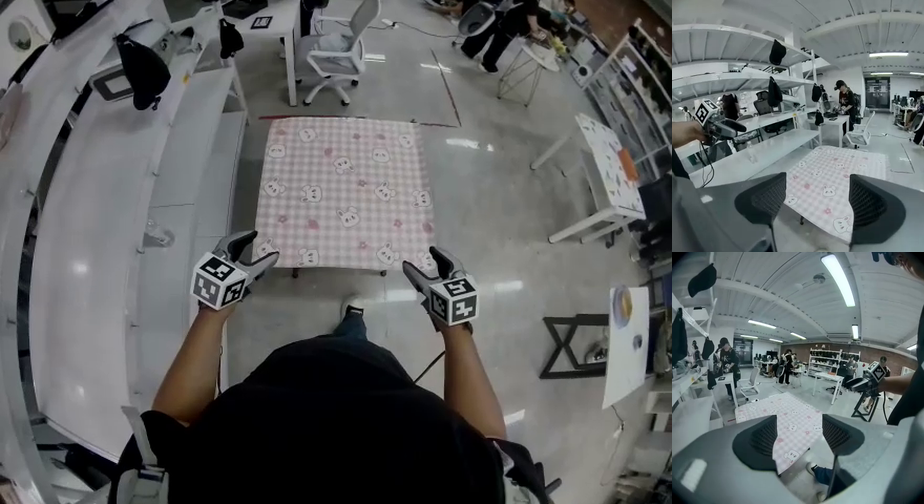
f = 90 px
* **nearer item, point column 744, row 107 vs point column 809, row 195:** Point column 809, row 195.
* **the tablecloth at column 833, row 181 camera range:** 50 cm.
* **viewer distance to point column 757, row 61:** 159 cm.
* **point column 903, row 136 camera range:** 191 cm.
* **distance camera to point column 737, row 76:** 74 cm.
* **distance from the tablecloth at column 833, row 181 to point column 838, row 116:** 170 cm.
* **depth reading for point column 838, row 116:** 196 cm.
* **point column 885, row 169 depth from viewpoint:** 42 cm.
